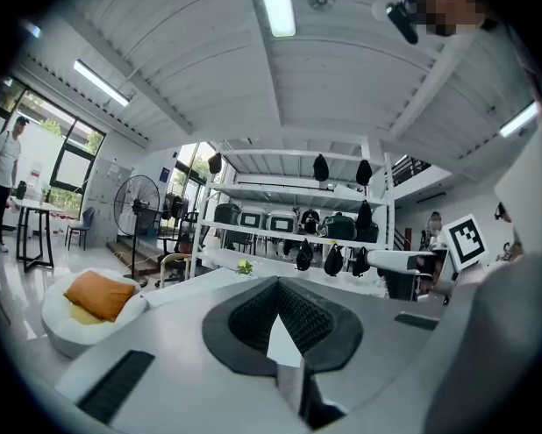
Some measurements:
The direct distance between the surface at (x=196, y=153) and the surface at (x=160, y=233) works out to 3.6 metres.
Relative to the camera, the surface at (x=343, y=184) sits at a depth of 1.7 metres.
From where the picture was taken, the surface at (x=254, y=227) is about 1.4 metres away.
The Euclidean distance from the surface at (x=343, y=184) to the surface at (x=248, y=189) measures 1.3 metres.
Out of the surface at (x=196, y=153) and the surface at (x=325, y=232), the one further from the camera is the surface at (x=196, y=153).
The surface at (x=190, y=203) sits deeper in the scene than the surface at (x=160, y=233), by 1.8 metres.
